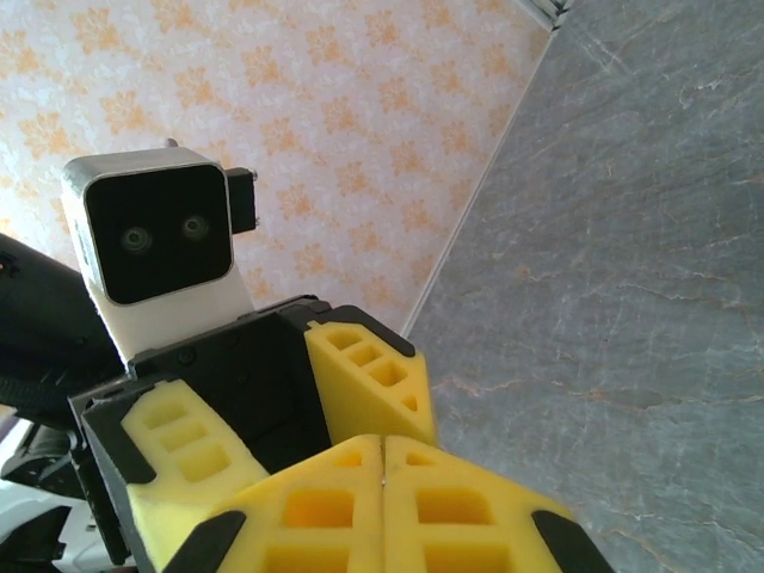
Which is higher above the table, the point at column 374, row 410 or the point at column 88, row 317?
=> The point at column 88, row 317 is higher.
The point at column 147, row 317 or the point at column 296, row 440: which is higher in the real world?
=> It's the point at column 147, row 317.
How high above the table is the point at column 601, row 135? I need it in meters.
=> It's 0.000 metres up.
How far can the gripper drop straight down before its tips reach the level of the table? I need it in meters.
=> The drop is 0.294 metres.
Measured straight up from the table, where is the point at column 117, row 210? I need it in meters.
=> It's 0.363 metres up.
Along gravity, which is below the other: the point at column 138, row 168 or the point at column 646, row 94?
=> It's the point at column 646, row 94.
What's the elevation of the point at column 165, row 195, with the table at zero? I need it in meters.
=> Its height is 0.354 metres.
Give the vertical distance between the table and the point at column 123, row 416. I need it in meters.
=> It's 0.339 metres up.
